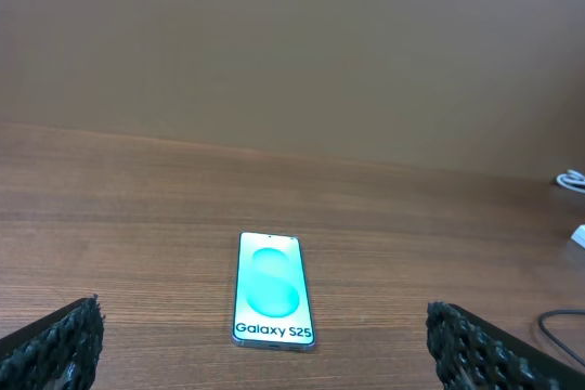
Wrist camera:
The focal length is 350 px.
- the phone at (272, 289) approach depth from the gripper tips: 19.3 cm
